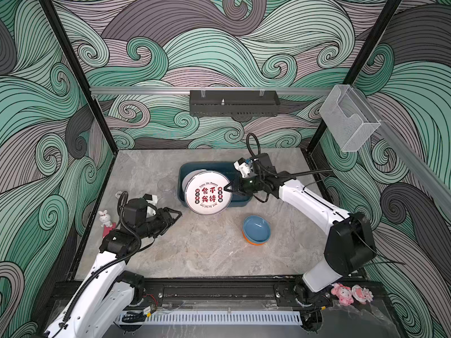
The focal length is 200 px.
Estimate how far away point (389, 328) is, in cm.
68.7
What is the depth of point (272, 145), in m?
1.280
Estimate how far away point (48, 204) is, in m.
0.751
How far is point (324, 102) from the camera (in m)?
0.986
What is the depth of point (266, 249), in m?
0.869
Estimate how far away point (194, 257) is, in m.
0.844
